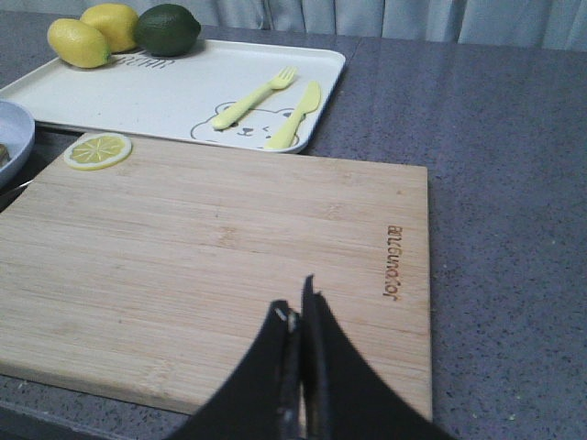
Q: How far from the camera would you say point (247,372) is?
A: Its depth is about 8.0 cm.
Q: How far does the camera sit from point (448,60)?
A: About 62.1 cm from the camera.
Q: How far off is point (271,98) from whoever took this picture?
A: 52.5 cm, roughly.
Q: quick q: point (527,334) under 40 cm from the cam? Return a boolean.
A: true
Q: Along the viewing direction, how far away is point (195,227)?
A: 33.3 cm or so.
